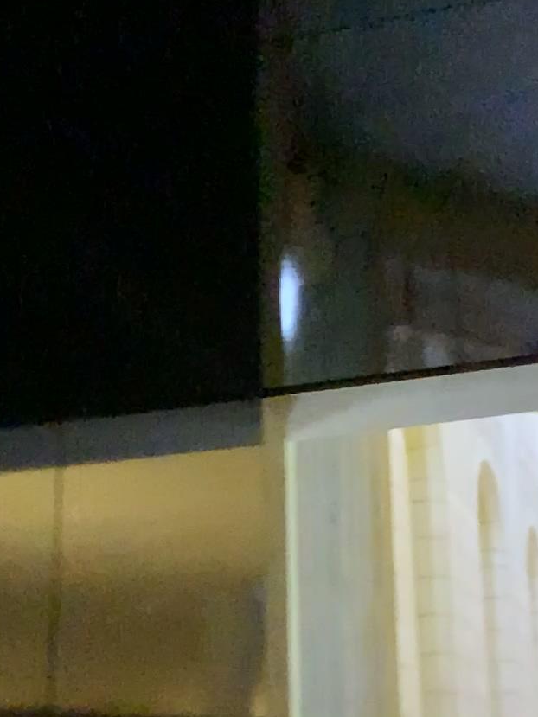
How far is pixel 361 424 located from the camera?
3.00 metres

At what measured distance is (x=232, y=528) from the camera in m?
2.54

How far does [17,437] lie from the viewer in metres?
1.88

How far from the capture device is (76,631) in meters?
1.97

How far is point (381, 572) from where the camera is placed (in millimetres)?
2977

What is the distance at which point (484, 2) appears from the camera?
5.55ft

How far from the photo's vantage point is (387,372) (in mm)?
2990

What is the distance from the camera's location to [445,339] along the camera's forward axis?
3.04m

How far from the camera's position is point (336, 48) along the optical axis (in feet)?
6.06
